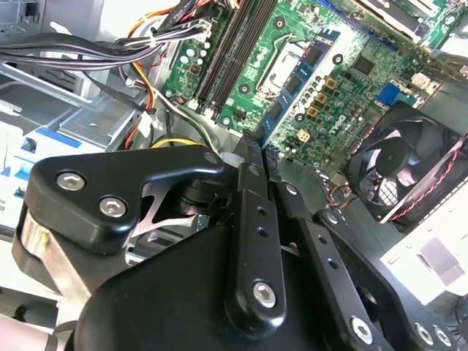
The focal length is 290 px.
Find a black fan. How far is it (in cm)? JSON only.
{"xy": [404, 156], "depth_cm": 25.2}
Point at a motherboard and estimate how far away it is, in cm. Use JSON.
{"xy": [371, 50], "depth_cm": 30.7}
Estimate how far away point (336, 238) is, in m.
0.108
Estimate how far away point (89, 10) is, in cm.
29.9
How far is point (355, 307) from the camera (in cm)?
7.0
